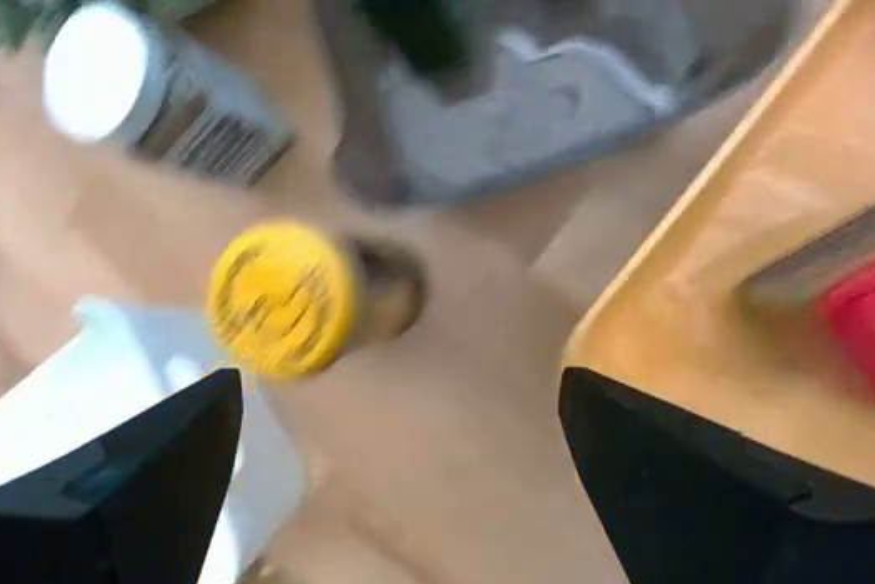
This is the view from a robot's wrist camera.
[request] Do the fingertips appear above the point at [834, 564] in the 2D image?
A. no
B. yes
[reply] B.
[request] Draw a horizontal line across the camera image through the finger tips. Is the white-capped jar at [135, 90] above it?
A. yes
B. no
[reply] A.
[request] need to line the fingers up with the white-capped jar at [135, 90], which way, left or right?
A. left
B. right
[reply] A.
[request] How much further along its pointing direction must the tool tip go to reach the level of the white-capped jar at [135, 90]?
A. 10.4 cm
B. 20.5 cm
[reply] A.
